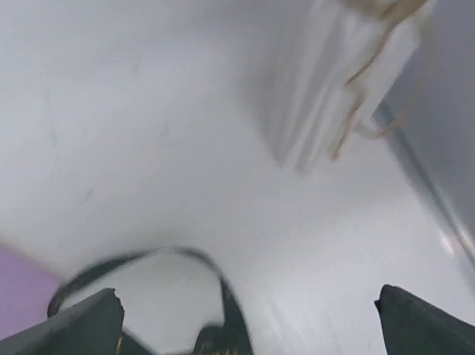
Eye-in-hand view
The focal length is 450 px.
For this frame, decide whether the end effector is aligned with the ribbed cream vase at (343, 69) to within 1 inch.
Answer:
No
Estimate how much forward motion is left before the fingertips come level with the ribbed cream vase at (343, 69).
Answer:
About 167 millimetres
